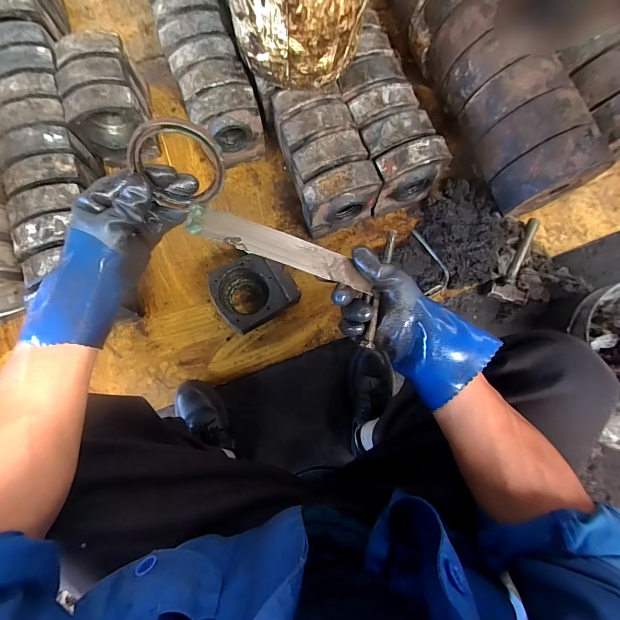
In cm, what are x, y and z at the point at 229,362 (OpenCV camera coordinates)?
(-20.0, 12.9, 77.9)

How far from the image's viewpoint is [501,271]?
811 mm

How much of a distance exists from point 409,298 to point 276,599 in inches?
11.00

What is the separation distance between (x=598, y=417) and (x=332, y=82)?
0.754m

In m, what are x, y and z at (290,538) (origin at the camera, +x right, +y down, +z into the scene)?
(-0.018, 0.203, 0.282)

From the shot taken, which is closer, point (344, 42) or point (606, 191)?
point (344, 42)

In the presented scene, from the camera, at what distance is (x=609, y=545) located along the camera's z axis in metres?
0.270

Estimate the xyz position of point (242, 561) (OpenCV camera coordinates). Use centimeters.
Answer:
(-6.1, 22.4, 28.2)

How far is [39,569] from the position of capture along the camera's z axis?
25.3 centimetres

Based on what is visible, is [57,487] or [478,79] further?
[478,79]

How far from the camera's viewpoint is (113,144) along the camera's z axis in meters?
0.815

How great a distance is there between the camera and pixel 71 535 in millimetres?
324

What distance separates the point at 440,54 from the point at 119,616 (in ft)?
3.601

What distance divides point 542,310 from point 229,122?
85.2 centimetres

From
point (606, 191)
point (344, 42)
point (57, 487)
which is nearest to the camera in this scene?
point (57, 487)

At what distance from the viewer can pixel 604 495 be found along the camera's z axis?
0.742 metres

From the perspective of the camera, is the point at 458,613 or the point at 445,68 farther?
the point at 445,68

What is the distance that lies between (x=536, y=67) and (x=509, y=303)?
499 mm

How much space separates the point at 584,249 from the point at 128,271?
1.058 metres

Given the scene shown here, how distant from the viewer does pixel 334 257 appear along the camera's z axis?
37.3 cm

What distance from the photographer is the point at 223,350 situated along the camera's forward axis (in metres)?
0.784

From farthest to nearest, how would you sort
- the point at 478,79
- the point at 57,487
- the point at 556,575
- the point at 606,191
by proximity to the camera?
the point at 606,191
the point at 478,79
the point at 57,487
the point at 556,575

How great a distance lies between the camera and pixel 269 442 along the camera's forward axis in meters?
0.770
